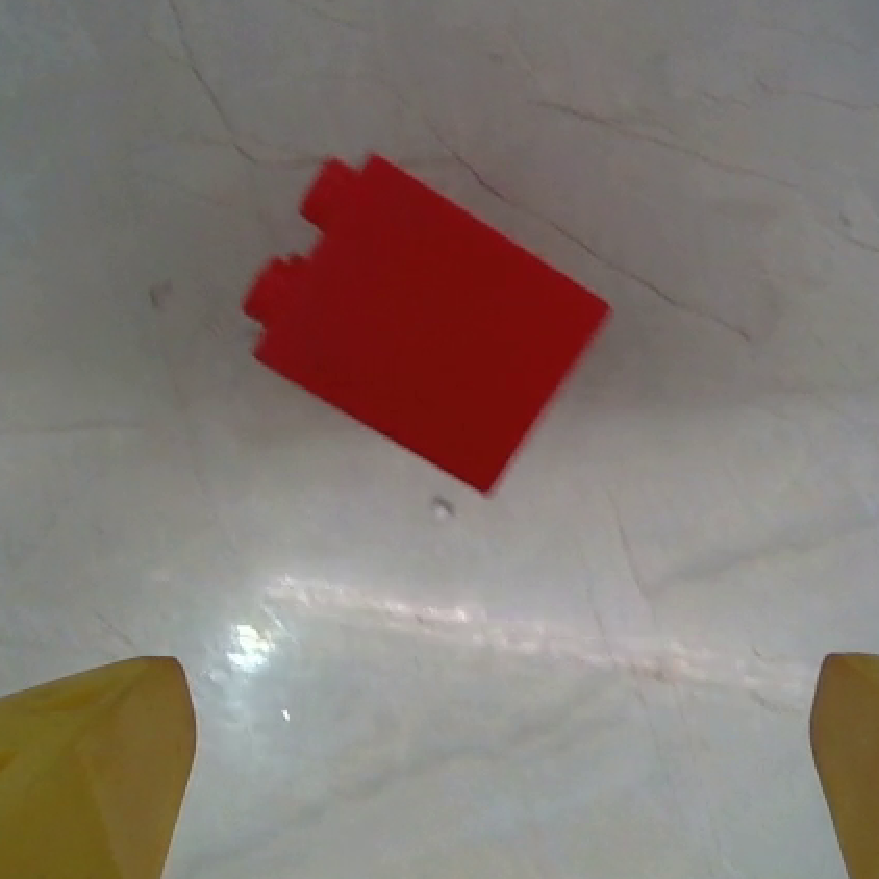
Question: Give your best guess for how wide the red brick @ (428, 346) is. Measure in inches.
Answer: 1.5 inches.

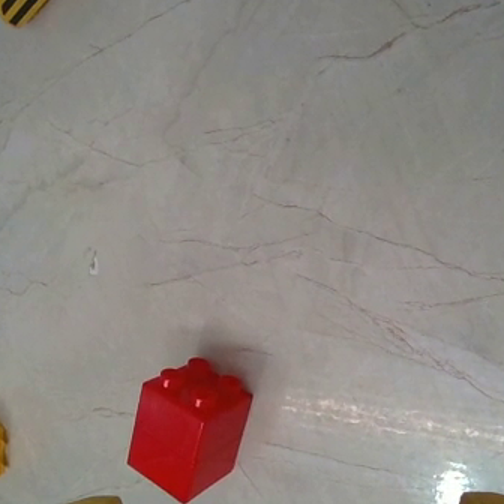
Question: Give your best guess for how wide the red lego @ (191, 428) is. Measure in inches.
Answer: 1.7 inches.

